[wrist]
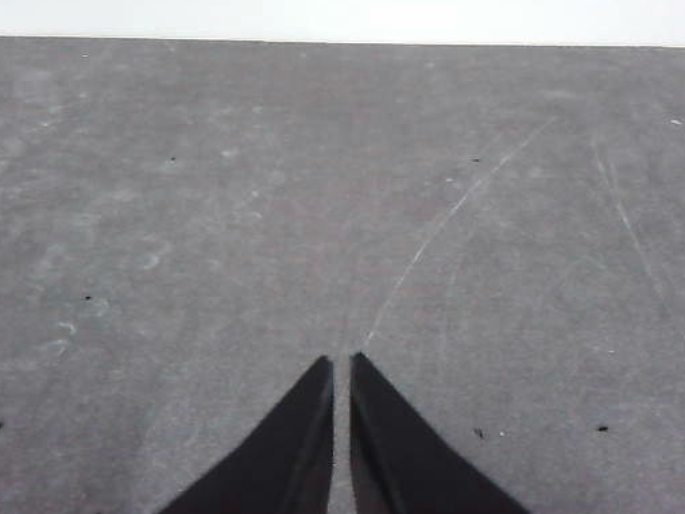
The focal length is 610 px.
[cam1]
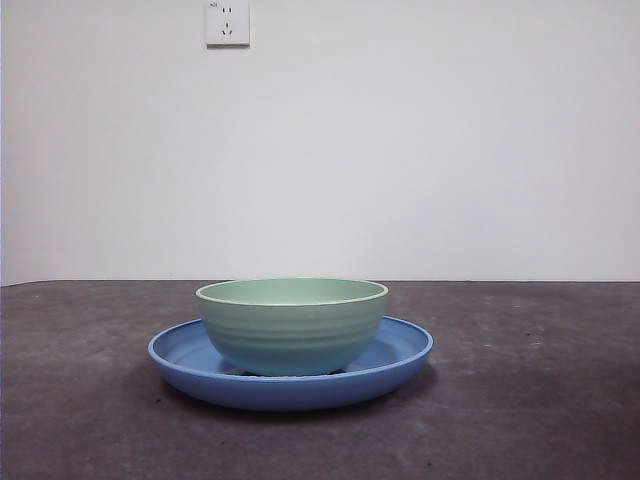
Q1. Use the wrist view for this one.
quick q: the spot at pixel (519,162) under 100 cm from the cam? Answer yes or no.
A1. Yes

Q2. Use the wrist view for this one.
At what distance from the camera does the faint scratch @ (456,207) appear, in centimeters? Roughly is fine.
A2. Approx. 41 cm

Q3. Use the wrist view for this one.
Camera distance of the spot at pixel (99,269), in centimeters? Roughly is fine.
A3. Approx. 34 cm

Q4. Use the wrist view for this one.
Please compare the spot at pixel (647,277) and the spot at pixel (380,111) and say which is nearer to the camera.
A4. The spot at pixel (647,277)

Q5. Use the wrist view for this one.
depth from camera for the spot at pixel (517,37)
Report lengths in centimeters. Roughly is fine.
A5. Approx. 69 cm

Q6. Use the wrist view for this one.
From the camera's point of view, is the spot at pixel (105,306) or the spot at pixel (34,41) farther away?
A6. The spot at pixel (34,41)

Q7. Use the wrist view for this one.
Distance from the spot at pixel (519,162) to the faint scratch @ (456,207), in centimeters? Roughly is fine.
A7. Approx. 9 cm

